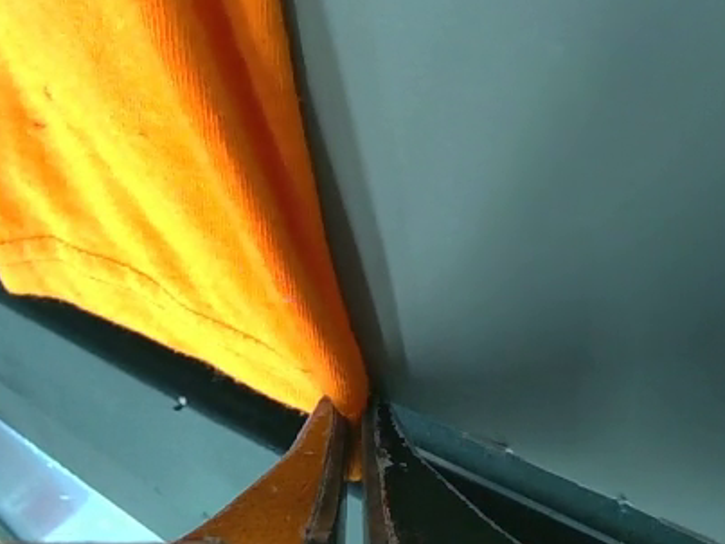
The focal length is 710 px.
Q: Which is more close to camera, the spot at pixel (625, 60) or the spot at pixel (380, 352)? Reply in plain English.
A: Of the spot at pixel (625, 60) and the spot at pixel (380, 352), the camera is closer to the spot at pixel (625, 60).
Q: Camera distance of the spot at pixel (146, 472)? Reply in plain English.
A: The range from the camera to the spot at pixel (146, 472) is 0.266 m.
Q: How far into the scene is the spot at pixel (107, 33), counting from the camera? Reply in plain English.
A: The distance from the camera to the spot at pixel (107, 33) is 0.123 m.
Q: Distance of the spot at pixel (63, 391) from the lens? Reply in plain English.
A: Along the camera's viewing axis, the spot at pixel (63, 391) is 0.274 m out.
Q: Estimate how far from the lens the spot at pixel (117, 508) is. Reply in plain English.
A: The camera sees the spot at pixel (117, 508) at a depth of 0.329 m.
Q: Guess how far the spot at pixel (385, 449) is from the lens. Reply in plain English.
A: From the viewpoint of this photo, the spot at pixel (385, 449) is 0.108 m away.
